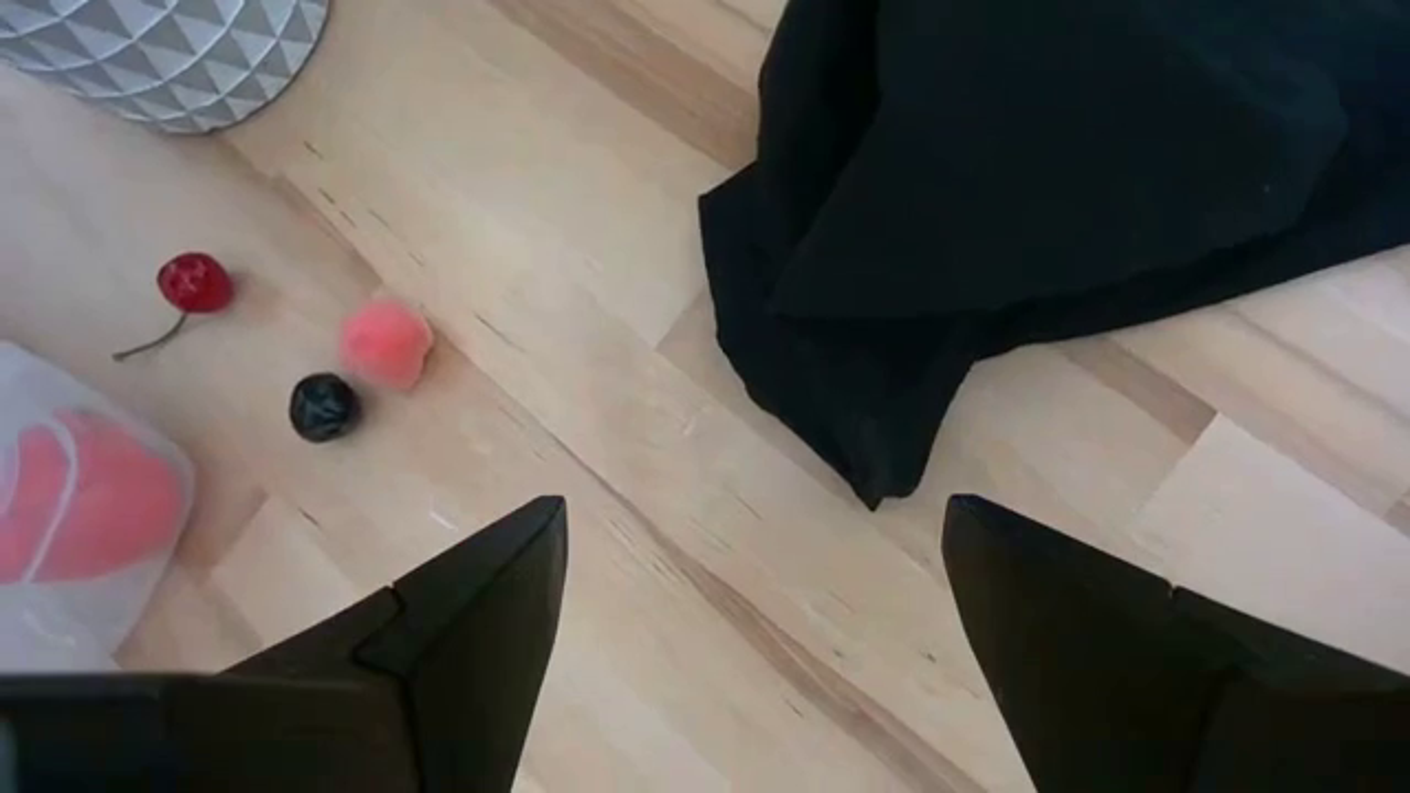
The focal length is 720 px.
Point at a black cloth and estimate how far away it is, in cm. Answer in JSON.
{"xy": [1058, 201], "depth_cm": 17.0}
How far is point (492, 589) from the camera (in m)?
0.075
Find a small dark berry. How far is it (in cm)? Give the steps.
Location: (322, 408)
Opposite edges: (326, 373), (326, 441)
Size in pixels = 441 - 373 = 68 px
Real size ≈ 2.5 cm
Depth = focal length · real size / size in pixels = 720 · 2.5 / 68 = 26.5 cm
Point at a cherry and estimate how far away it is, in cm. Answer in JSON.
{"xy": [190, 280], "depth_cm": 27.5}
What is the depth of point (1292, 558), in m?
0.207
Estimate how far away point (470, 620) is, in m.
0.070
